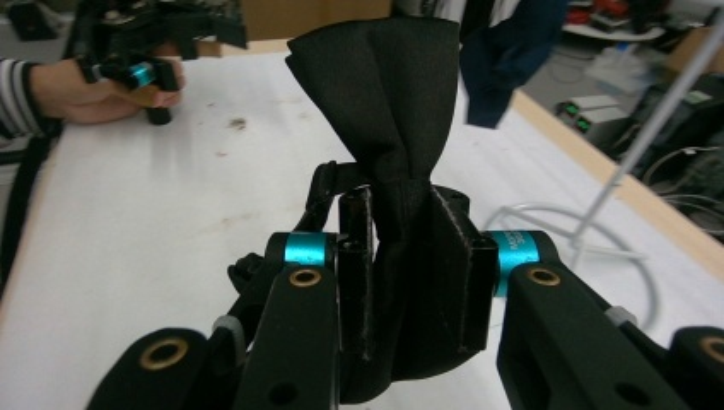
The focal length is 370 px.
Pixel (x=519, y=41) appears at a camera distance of 17.4 cm.
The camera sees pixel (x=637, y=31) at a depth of 246.7 cm.
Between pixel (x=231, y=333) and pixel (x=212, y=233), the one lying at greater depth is pixel (x=212, y=233).
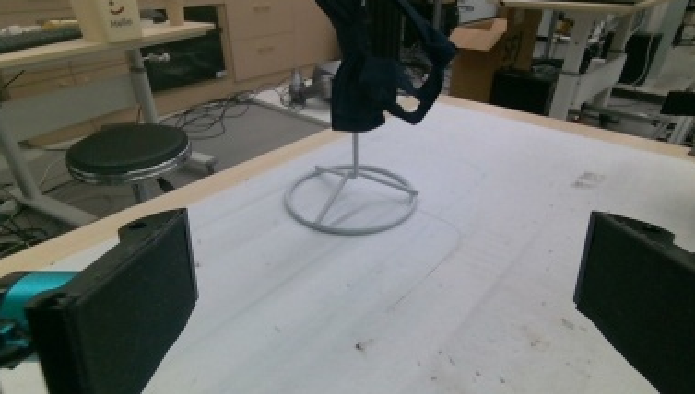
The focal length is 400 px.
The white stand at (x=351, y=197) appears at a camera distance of 41.8 cm.
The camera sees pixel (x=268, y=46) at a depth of 287.3 cm.
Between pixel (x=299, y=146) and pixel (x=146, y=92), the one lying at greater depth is pixel (x=146, y=92).
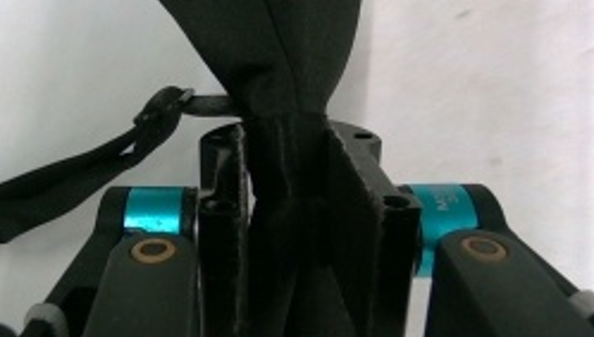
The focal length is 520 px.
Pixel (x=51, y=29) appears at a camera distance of 14.2 cm.
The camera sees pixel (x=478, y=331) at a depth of 6.4 cm.
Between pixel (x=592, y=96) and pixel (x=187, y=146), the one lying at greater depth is pixel (x=592, y=96).
